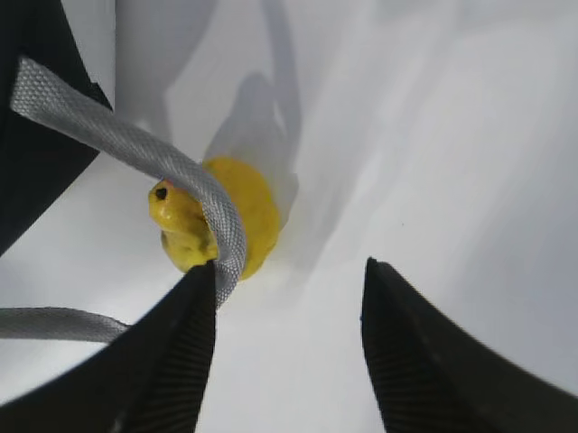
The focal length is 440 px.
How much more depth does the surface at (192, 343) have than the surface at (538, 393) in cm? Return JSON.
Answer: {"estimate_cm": 3.2}
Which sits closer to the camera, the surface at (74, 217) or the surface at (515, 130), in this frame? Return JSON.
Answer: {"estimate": "surface at (515, 130)"}
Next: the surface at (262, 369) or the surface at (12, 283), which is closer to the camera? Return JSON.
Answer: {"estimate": "surface at (262, 369)"}
